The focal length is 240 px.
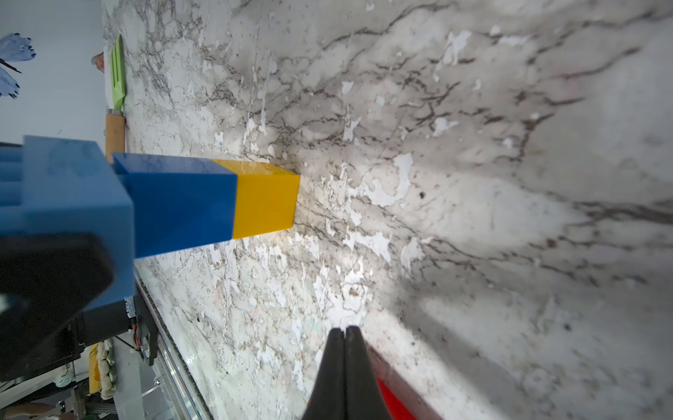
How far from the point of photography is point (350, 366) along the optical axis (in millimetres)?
73

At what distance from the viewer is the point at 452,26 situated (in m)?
0.09

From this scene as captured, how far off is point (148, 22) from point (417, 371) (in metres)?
0.42

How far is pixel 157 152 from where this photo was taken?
0.30 m

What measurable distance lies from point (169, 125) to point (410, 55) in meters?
0.28

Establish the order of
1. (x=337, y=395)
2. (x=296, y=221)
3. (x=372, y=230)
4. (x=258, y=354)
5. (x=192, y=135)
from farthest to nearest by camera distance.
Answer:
(x=192, y=135), (x=258, y=354), (x=296, y=221), (x=372, y=230), (x=337, y=395)

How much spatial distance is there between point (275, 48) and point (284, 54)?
0.40 inches

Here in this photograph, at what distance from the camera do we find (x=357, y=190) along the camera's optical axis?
116mm

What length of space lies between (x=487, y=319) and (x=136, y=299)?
0.51 metres

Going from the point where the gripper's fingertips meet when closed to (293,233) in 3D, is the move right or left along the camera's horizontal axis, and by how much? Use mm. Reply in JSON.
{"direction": "left", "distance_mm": 28}

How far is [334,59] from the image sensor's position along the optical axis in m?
0.12

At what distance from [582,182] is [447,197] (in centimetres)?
3.6

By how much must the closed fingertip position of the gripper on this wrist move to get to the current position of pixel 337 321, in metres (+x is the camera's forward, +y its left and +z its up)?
(0.036, 0.001, -0.008)

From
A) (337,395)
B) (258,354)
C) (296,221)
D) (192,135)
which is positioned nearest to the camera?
(337,395)

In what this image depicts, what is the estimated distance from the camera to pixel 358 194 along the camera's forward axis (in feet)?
0.38

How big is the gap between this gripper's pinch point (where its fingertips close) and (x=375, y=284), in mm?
30

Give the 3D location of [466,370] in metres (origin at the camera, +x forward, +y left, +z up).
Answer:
(0.091, -0.050, -0.059)

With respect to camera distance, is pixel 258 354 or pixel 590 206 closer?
pixel 590 206

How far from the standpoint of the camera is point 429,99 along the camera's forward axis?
3.62 inches

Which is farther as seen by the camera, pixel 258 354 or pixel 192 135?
pixel 192 135

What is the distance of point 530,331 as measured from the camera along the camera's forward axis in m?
0.08

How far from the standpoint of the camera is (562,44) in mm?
68

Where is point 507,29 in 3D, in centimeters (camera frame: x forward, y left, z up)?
(7.6, -5.5, 5.4)

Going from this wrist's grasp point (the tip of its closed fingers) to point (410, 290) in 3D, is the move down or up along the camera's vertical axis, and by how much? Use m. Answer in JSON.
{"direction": "up", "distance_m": 0.017}

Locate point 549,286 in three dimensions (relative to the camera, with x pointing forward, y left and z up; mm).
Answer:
(74, -67, -23)

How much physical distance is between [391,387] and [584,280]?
0.09m

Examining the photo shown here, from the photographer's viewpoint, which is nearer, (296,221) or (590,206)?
(590,206)
